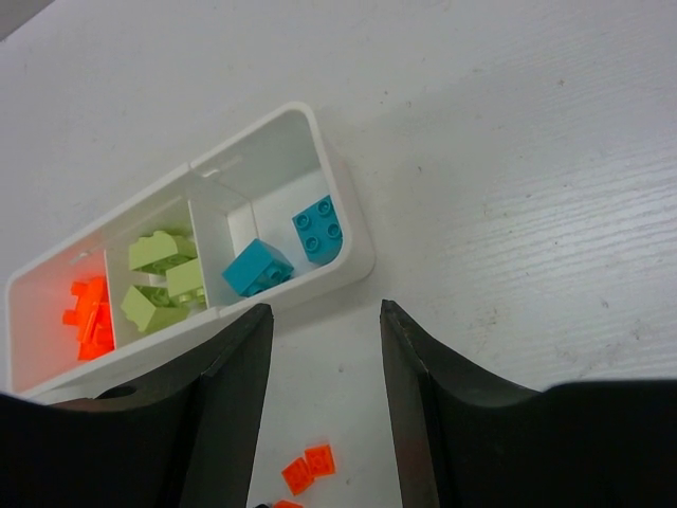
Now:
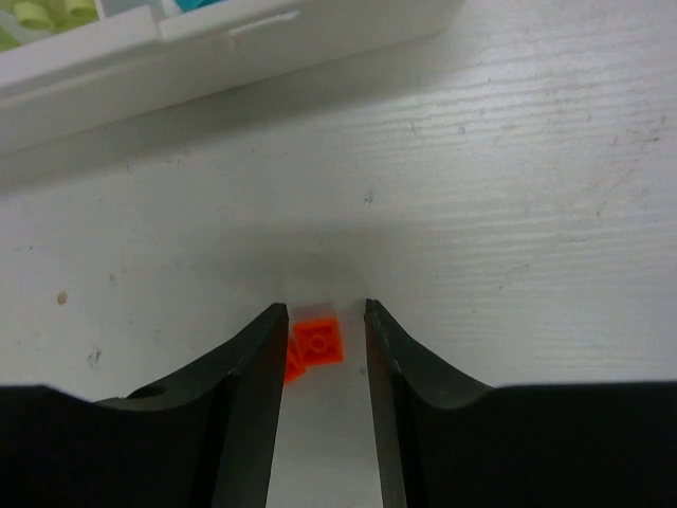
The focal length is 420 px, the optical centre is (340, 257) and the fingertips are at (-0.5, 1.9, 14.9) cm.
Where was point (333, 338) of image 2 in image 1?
[326, 457]
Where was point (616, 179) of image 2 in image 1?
[476, 348]
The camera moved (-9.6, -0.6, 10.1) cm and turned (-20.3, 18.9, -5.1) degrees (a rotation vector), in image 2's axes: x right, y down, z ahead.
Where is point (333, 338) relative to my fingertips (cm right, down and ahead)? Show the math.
Match in image 1: (326, 457)
Lens distortion: small
Without the rotation = (326, 457) rotated by (20.3, -18.9, 5.1) degrees = (177, 294)
Shift in x = 177 − 333 = -156 px
Pixels from centre = 177 − 340 = -163 px
Depth = (focal length × move right − pixels from centre × move ahead) / shift = (420 × (-9.6) − (-163) × 10.1) / (-156) = (-4032 − (-1646.3)) / (-156) = -2385.7 / (-156) = 15.3 cm
Right of the camera = (x − centre x) × depth / focal length = (333 − 340) × 15.3 / 420 = -0.3 cm
Down from the camera = (y − centre y) × depth / focal length = (338 − 257) × 15.3 / 420 = 3.0 cm
Offset = (right, down, depth) − fingertips = (-0.3, 3.0, 15.3) − (-0.5, 1.9, 14.9) = (0.2, 1.1, 0.4) cm
Would closing now pinch that exact spot? yes
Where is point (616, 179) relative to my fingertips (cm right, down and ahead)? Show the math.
Match in image 1: (476, 348)
Lens distortion: small
Without the rotation = (476, 348) rotated by (20.3, -18.9, 5.1) degrees = (329, 201)
Shift in x = 329 − 616 = -287 px
Pixels from centre = 329 − 340 = -11 px
Depth = (focal length × move right − pixels from centre × move ahead) / shift = (420 × (-9.6) − (-11) × 10.1) / (-287) = (-4032 − (-111.1)) / (-287) = -3920.9 / (-287) = 13.7 cm
Right of the camera = (x − centre x) × depth / focal length = (616 − 340) × 13.7 / 420 = 9.0 cm
Down from the camera = (y − centre y) × depth / focal length = (179 − 257) × 13.7 / 420 = -2.5 cm
Offset = (right, down, depth) − fingertips = (9.0, -2.5, 13.7) − (-0.5, 1.9, 14.9) = (9.5, -4.4, -1.2) cm
Would closing now pinch that exact spot? no
